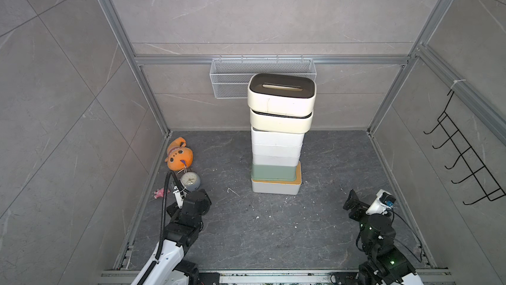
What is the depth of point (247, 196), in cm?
96.8
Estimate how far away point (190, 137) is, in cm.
119.6
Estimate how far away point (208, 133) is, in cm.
120.9
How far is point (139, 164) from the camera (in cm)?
102.1
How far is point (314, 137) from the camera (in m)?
1.200
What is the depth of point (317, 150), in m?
1.143
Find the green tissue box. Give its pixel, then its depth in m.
(259, 172), 0.894 m
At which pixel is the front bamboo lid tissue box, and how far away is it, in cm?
(289, 150), 77.5 cm
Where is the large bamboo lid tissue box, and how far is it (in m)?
(273, 187), 0.921 m
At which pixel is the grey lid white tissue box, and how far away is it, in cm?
(258, 137), 72.6 cm
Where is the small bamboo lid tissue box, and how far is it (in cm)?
(258, 160), 82.9 cm
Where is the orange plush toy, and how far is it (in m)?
(179, 156), 1.000 m
